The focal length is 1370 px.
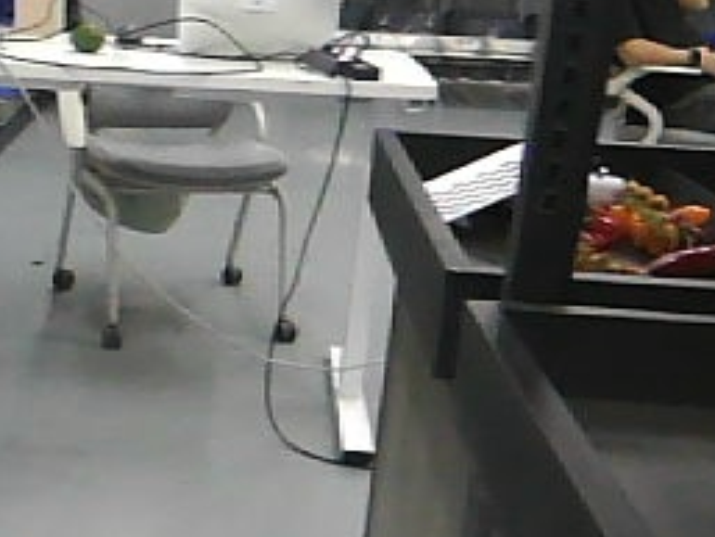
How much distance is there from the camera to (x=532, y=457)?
886 mm

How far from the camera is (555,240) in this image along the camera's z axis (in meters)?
1.027

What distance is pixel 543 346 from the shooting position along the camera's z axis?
3.268 ft

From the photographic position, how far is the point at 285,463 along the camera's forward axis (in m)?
2.706

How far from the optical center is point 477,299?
3.423 ft

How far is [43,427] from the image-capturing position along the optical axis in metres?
2.747

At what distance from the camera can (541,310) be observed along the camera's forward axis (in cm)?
101.6

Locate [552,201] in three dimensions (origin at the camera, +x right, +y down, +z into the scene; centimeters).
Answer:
(13.6, -4.7, 101.9)

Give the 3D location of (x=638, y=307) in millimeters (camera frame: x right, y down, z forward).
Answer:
(200, 29, 1040)

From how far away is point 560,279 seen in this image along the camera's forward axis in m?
1.031

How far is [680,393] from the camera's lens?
100.9 cm
